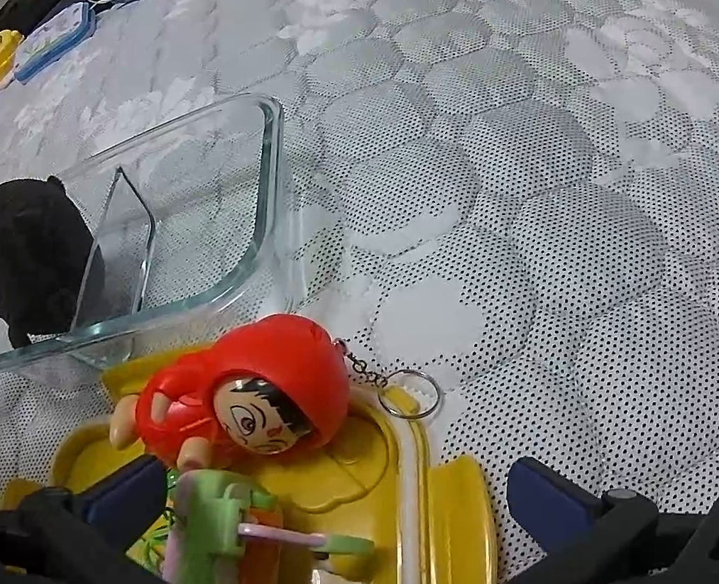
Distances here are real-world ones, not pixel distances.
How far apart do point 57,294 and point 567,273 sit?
9.34 inches

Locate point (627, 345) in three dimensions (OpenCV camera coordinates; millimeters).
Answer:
(103, 18, 183)

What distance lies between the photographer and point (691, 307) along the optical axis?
183mm

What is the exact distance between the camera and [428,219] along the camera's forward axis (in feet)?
0.815

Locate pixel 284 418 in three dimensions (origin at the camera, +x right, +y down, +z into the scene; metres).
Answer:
(-0.024, 0.040, 0.164)

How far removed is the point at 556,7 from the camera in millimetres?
333

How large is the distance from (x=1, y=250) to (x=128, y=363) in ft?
0.308

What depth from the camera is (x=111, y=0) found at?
0.678 metres

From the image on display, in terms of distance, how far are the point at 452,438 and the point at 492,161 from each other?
14.5cm

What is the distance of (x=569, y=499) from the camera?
0.098 meters

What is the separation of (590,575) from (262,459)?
0.151m

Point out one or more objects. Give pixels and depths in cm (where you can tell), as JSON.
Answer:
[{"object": "yellow lid", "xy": [406, 520], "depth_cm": 16.6}, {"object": "clear glass container", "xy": [207, 201]}, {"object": "red-hooded doll keychain", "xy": [257, 403], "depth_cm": 16.2}]

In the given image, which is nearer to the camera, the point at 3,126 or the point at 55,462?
the point at 55,462

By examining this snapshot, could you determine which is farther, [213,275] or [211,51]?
[211,51]

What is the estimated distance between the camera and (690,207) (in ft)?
0.684

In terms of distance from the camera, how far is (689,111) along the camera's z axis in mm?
241

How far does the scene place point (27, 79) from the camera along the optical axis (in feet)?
2.172

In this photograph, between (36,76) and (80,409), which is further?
(36,76)
